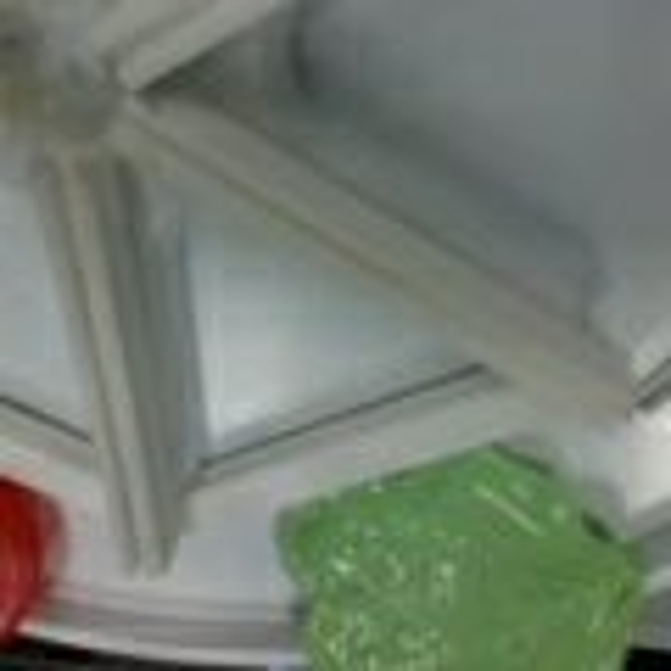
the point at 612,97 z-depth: 11.6 cm
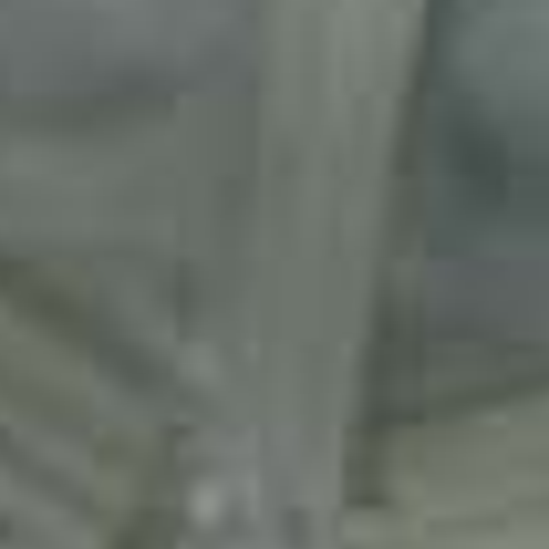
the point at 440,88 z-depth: 11.0 cm
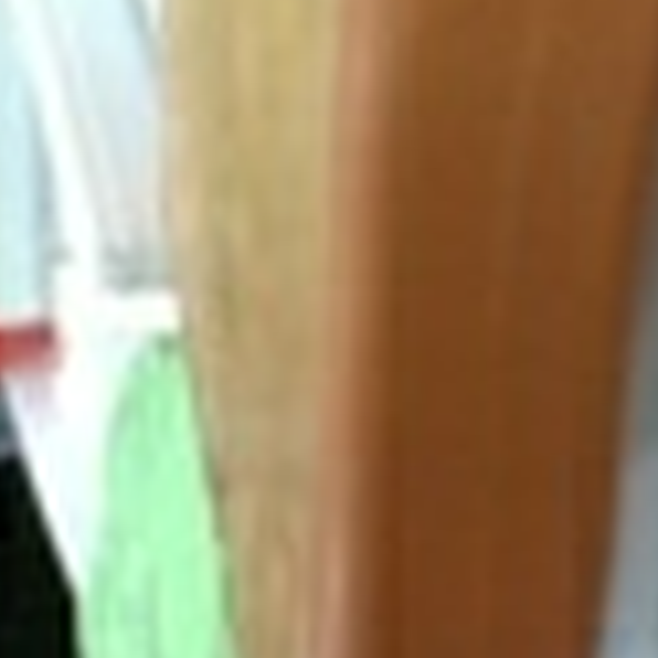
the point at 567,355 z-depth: 6.3 cm
